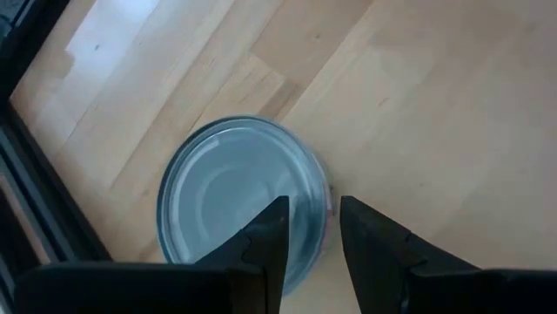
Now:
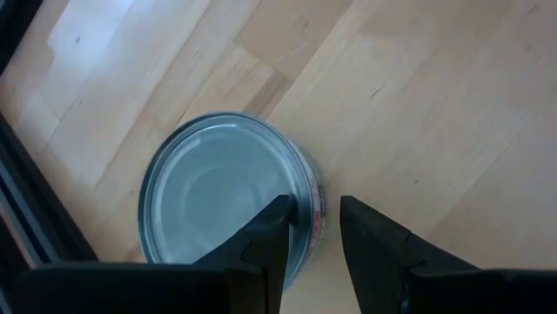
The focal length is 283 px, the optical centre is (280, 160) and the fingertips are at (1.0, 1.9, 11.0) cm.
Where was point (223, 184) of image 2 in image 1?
[241, 182]
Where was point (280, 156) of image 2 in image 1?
[295, 157]
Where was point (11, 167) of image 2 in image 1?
[29, 168]
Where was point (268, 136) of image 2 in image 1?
[283, 138]
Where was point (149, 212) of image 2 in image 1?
[166, 211]
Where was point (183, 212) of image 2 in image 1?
[201, 209]
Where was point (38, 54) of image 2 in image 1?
[58, 59]
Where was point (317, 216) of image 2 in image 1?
[328, 217]
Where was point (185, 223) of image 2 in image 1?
[202, 221]
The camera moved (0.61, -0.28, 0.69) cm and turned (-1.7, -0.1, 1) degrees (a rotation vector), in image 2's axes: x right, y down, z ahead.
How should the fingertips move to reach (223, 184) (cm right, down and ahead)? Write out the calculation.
Match in image 1: (241, 182)
Lens distortion: small
Corrected for the turn = (241, 182) rotated by (1.7, 0.1, -1) degrees = (242, 174)
Disparity in x = 242 − 223 = 19 px
Pixels from centre = 242 − 280 = -38 px
Depth = (focal length × move right − pixels from centre × move ahead) / disparity = (283 × 0.61 − (-38) × 0.69) / 19 = (172.63 − (-26.22)) / 19 = 198.85 / 19 = 10.5 cm
Right of the camera = (x − centre x) × depth / focal length = (223 − 280) × 10.5 / 283 = -2.1 cm
Down from the camera = (y − centre y) × depth / focal length = (184 − 160) × 10.5 / 283 = 0.9 cm
Offset = (right, down, depth) − fingertips = (-2.1, 0.9, 10.5) − (1.0, 1.9, 11.0) = (-3.1, -1.0, -0.5) cm
Between the fingers? maybe
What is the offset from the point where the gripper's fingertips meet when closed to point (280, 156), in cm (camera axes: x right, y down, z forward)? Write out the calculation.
Match in image 1: (295, 157)
Lens distortion: small
Corrected for the turn = (295, 157) rotated by (1.7, 0.1, -1) degrees = (295, 148)
Disparity in x = 295 − 280 = 15 px
Pixels from centre = 295 − 280 = 15 px
Depth = (focal length × move right − pixels from centre × move ahead) / disparity = (283 × 0.61 − 15 × 0.69) / 15 = (172.63 − 10.35) / 15 = 162.28 / 15 = 10.8 cm
Right of the camera = (x − centre x) × depth / focal length = (280 − 280) × 10.8 / 283 = 0.0 cm
Down from the camera = (y − centre y) × depth / focal length = (156 − 160) × 10.8 / 283 = -0.2 cm
Offset = (right, down, depth) − fingertips = (0.0, -0.2, 10.8) − (1.0, 1.9, 11.0) = (-1.0, -2.1, -0.2) cm
Between the fingers? no
